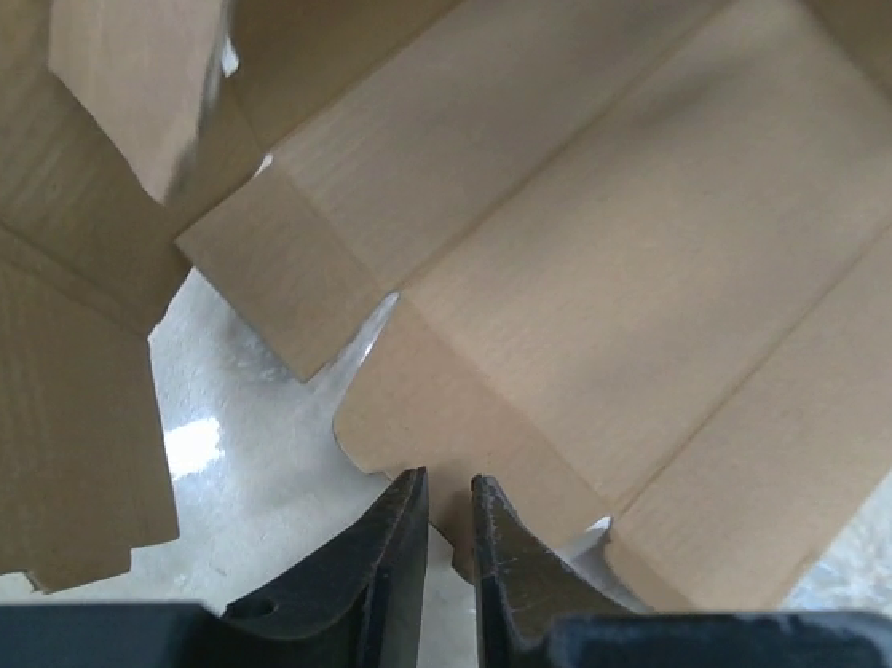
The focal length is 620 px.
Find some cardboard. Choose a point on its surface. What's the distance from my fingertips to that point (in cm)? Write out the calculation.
Where the fingertips would meet: at (449, 490), depth ≈ 14.8 cm
Cardboard: at (618, 200), depth ≈ 18.9 cm
Forward = object depth − fingertip depth = 18.9 − 14.8 = 4.1 cm
Right of the fingertips ≈ 4.9 cm
Down from the fingertips ≈ -8.2 cm
Total distance = √(forward² + right² + down²) = √(4.1² + 4.9² + (-8.2)²) = 10.4 cm
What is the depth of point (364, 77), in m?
0.177
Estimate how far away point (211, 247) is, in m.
0.160
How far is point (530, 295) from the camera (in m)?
0.182
